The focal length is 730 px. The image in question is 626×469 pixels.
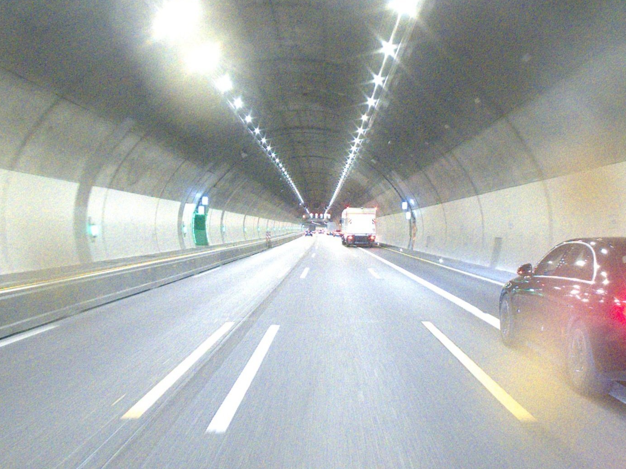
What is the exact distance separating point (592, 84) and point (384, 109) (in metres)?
19.7

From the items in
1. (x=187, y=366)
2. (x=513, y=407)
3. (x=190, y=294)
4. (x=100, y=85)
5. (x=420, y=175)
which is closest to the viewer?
(x=513, y=407)

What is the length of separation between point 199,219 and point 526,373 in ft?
176

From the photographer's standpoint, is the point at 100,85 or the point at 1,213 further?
the point at 100,85

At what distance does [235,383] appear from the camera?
7.15m

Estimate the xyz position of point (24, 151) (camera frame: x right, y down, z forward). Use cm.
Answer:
(-890, -244, 2309)

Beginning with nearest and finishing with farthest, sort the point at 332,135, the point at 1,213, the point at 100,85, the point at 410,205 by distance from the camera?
the point at 1,213 → the point at 100,85 → the point at 332,135 → the point at 410,205

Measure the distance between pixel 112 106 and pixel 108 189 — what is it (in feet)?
22.2

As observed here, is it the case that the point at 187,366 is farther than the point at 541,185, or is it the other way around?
the point at 541,185

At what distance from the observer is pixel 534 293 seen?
8781mm

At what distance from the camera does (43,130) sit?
23468 millimetres

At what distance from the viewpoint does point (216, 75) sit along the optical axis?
30.6 meters

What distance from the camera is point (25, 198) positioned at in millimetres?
24330

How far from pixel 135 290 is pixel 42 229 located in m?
9.73

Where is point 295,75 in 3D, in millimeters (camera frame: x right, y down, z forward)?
(-766, -6841, 33154)

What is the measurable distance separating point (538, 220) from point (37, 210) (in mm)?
16831

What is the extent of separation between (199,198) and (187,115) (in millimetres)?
20328

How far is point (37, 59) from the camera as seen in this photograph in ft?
65.2

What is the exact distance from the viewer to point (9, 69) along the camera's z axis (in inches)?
755

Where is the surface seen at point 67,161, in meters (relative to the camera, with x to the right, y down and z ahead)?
(-8.80, -2.51, 26.85)

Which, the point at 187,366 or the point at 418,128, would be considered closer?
the point at 187,366

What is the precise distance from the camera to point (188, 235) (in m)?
52.7

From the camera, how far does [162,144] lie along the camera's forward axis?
118 ft
